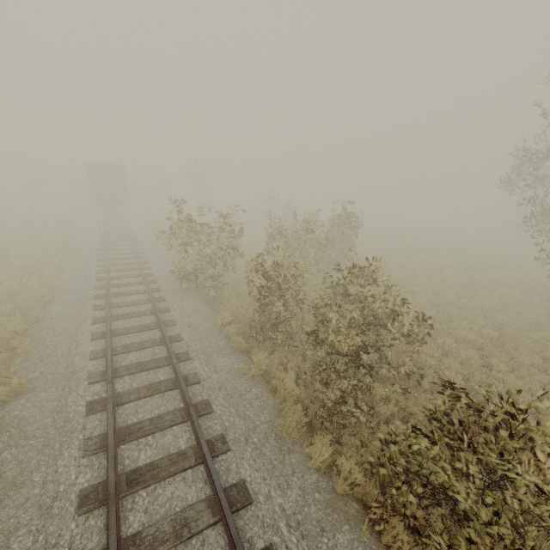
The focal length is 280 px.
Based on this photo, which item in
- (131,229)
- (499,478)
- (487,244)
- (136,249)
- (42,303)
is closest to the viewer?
(499,478)

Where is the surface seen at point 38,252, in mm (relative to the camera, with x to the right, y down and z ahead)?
(-13963, -1343, 16219)

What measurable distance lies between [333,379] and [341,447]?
1.47 meters

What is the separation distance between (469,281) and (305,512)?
1971 centimetres

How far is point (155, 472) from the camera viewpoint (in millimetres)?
4910

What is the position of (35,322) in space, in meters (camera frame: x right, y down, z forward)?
(-8.46, 1.69, 9.72)

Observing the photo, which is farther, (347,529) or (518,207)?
(518,207)

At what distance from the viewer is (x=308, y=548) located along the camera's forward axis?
4230mm

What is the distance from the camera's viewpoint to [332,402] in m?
6.39

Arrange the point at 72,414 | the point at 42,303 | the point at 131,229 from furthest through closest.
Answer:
the point at 131,229, the point at 42,303, the point at 72,414

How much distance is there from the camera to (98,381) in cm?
683

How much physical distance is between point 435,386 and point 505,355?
14.3 feet

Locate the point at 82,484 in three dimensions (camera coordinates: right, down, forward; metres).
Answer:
(-3.28, 3.56, 4.68)

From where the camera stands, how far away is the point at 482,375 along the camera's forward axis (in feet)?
29.4

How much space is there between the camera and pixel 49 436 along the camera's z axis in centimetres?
559

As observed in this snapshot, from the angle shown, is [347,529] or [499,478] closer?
[499,478]

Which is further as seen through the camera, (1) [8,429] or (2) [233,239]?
(2) [233,239]

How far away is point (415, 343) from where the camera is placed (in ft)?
27.1
